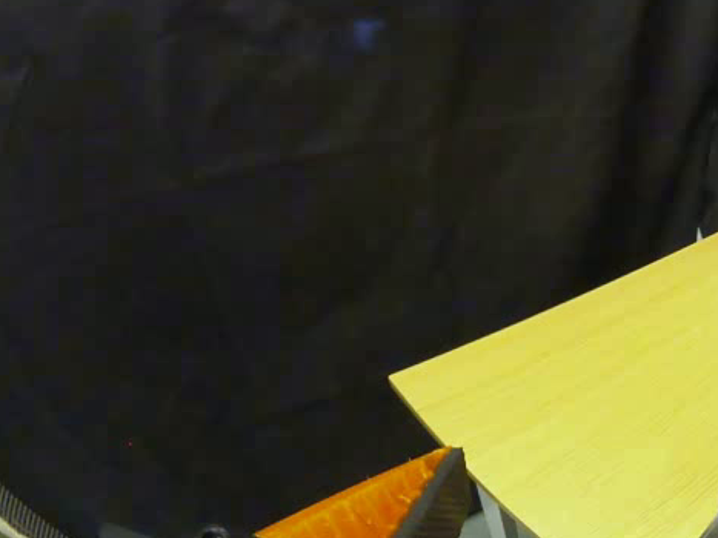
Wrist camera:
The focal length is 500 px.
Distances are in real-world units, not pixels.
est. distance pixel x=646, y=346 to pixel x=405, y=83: 17 inches
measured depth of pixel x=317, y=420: 27 inches
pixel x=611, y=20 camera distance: 22 inches
